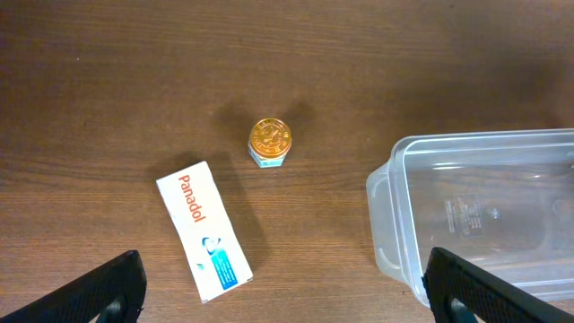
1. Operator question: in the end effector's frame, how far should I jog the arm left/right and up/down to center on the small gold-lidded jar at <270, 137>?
The in-plane displacement from the gripper axis to the small gold-lidded jar at <270, 137> amounts to 0.017 m to the left and 0.028 m down.
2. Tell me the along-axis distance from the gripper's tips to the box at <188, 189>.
About 0.166 m, forward only.
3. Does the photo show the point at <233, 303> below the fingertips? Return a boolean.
True.
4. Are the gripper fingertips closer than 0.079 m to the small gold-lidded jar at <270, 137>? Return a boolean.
False
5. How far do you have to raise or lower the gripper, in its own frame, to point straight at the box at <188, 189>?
For the arm to point straight at the box at <188, 189>, its up/down shift in the gripper's frame is 0.073 m down.
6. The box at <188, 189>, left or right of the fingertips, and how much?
Roughly 0.095 m to the left for the box at <188, 189>.
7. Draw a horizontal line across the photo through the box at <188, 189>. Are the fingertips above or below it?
The fingertips appear below the box at <188, 189> in the photo.
